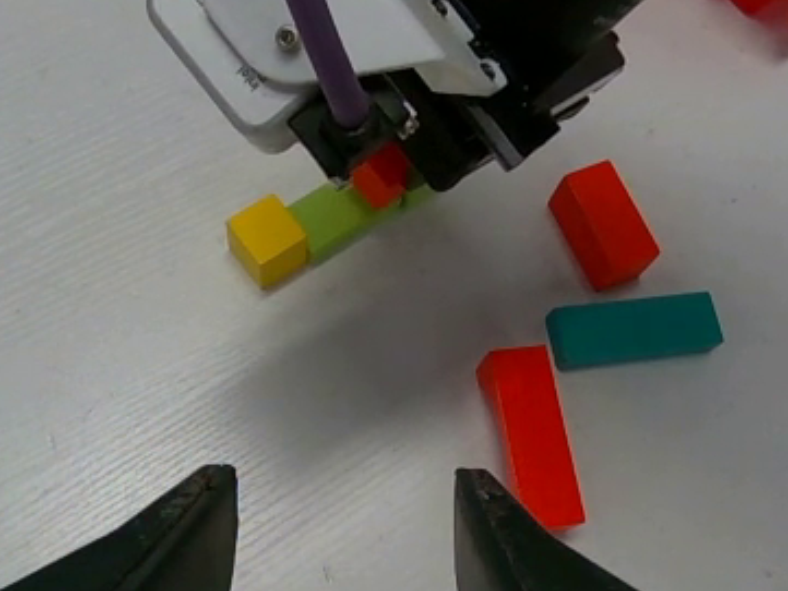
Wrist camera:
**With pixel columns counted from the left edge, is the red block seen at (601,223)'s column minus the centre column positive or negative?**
positive

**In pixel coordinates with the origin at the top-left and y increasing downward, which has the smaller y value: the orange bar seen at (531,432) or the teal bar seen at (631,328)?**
the teal bar

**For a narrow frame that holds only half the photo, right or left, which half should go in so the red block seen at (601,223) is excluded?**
left

